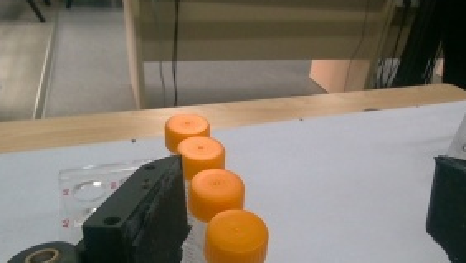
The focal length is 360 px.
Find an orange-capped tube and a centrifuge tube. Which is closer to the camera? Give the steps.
Orange-capped tube: at (187, 124), depth ~ 16.7 cm
Centrifuge tube: at (238, 230), depth ~ 11.7 cm
Compare the depths: 11.7 < 16.7
Closer to the camera: centrifuge tube
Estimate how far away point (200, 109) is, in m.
0.480
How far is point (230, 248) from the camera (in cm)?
11.3
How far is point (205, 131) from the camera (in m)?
0.167
